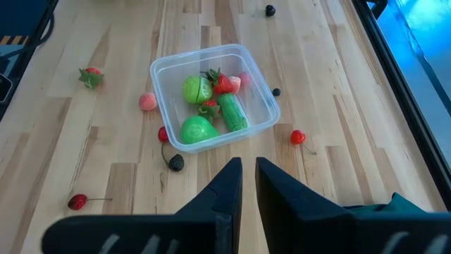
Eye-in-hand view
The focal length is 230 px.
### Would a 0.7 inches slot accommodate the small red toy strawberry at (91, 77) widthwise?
no

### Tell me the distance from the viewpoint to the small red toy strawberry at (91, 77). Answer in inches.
15.8 inches

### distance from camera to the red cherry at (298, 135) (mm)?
391 millimetres

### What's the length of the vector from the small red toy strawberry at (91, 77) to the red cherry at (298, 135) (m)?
0.374 metres

